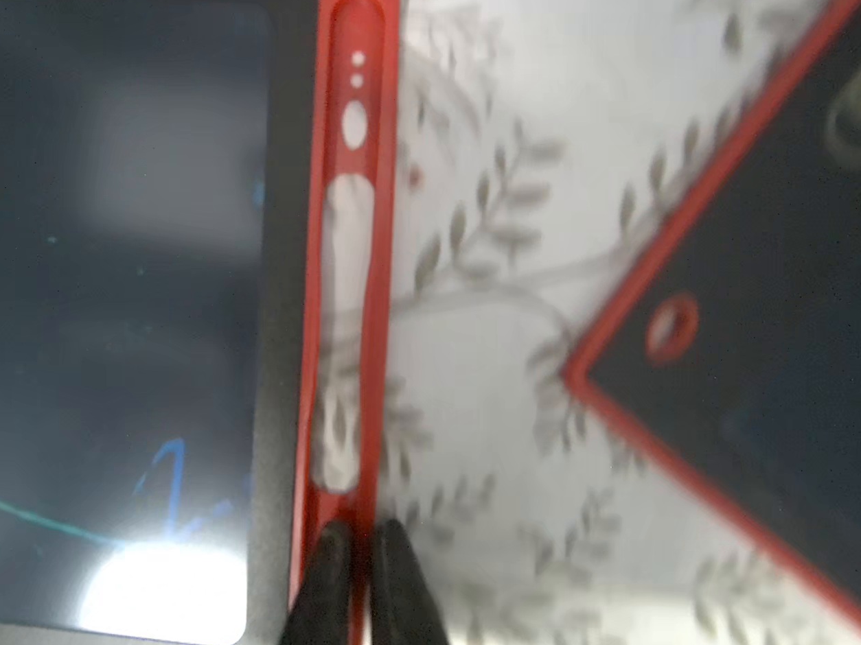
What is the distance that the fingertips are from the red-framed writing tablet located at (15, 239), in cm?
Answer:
9.2
